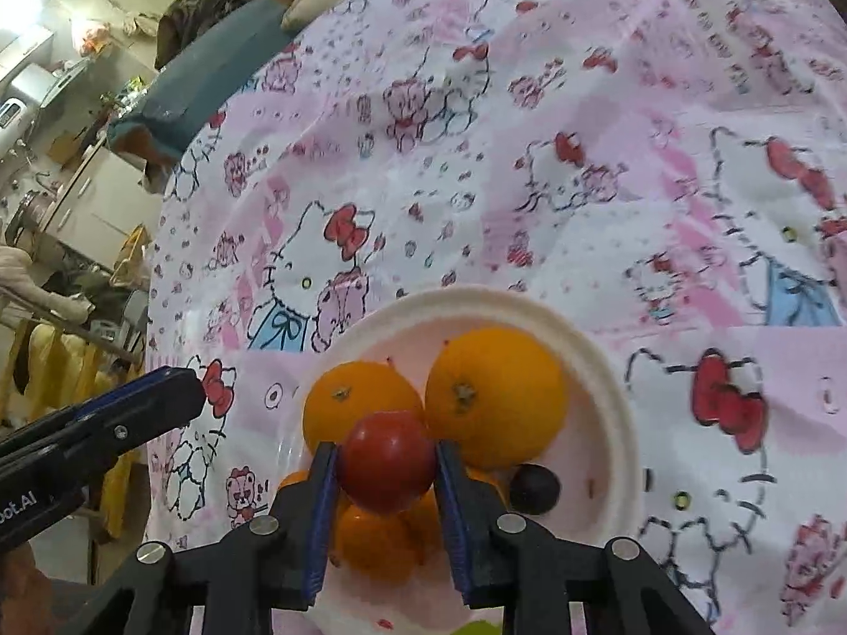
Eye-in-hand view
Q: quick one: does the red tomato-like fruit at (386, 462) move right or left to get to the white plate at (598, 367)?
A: right
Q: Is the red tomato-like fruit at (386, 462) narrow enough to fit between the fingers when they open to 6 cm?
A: yes
